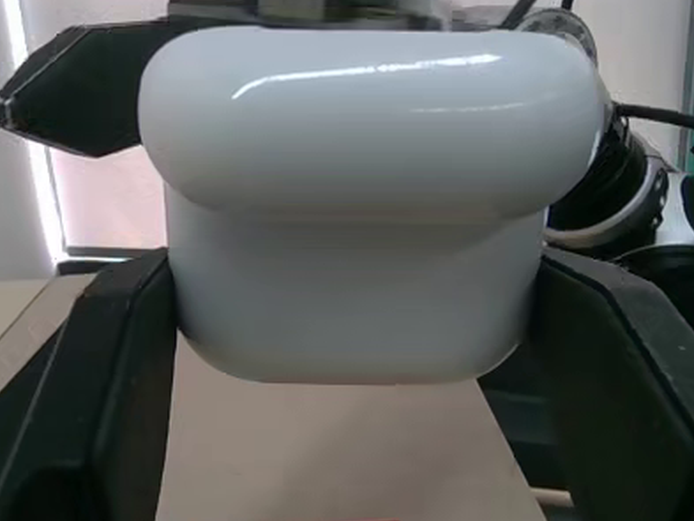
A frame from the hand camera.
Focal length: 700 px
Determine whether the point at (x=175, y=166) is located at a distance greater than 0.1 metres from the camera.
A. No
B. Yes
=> A. No
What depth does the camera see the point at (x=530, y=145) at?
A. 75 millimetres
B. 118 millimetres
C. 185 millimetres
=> A. 75 millimetres
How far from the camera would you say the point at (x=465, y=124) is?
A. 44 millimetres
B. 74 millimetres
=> B. 74 millimetres
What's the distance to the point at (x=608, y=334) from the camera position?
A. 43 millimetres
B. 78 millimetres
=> B. 78 millimetres
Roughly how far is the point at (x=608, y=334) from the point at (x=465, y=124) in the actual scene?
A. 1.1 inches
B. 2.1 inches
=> A. 1.1 inches
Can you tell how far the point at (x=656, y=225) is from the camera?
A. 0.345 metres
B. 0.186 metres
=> A. 0.345 metres
